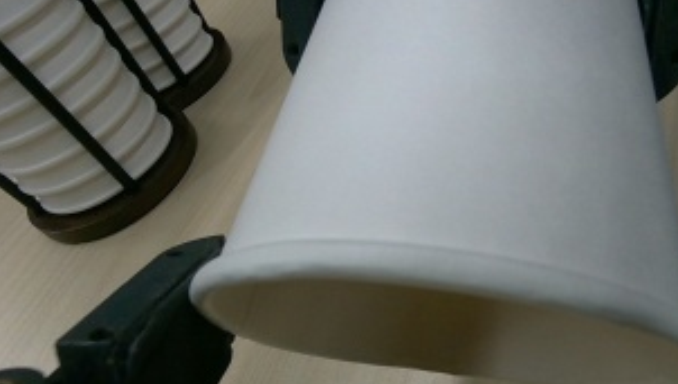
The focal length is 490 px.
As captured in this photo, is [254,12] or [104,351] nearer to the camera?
[104,351]

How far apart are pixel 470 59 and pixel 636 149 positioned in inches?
0.98

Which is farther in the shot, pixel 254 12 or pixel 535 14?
pixel 254 12

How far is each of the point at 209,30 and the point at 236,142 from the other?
0.127m

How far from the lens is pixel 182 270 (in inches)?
3.25

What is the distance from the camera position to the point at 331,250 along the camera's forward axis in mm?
53

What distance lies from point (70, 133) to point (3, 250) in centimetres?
11.2

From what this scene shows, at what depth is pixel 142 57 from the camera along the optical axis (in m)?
0.329

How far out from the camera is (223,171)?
0.931 feet

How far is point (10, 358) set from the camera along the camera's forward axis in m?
0.245

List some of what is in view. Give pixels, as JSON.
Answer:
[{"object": "cup", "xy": [456, 333]}]

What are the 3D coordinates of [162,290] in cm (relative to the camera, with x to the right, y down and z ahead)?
(-2.7, 1.5, 7.7)

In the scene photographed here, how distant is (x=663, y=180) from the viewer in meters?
0.062

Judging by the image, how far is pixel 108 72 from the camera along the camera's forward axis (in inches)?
10.39

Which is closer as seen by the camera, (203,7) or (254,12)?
(254,12)

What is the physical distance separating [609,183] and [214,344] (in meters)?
0.069

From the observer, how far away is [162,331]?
7.2 cm

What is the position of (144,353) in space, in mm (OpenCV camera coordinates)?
(-26, 22, 68)
